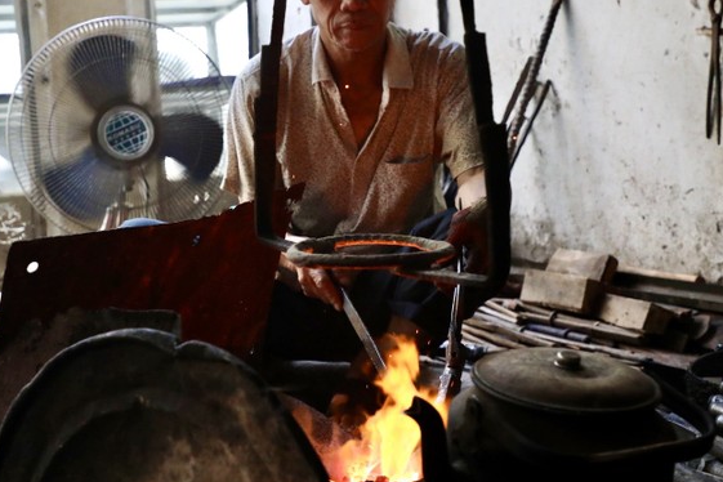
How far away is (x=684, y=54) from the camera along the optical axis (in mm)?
4986

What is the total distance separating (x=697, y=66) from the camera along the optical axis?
4.93 meters

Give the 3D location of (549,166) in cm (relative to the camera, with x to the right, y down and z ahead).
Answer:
(113, -45, 581)

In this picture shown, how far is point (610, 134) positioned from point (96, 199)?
2834 millimetres

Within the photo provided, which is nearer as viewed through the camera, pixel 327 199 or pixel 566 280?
pixel 327 199

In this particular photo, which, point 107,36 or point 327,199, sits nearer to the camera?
point 327,199

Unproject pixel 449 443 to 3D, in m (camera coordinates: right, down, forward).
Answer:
(0.17, 0.40, 1.93)

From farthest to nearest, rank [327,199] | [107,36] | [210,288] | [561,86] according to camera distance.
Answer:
[561,86] > [107,36] > [327,199] > [210,288]

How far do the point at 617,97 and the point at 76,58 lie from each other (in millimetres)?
2908

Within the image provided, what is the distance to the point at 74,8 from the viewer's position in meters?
6.40

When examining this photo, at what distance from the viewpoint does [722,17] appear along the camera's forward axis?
4.73m

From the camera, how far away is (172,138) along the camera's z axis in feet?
16.0

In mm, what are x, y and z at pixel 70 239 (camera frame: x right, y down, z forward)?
(-679, -4, 2220)

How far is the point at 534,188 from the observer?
5.95 meters

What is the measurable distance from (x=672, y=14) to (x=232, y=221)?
10.9 feet

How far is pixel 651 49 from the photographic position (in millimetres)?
5145

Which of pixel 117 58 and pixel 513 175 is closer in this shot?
pixel 117 58

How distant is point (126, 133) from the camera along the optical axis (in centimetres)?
471

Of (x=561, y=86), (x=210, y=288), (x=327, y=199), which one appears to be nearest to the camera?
(x=210, y=288)

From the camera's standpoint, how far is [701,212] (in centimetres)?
504

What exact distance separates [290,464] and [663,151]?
13.5 feet

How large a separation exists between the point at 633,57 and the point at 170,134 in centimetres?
252

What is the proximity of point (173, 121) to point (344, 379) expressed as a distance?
214cm
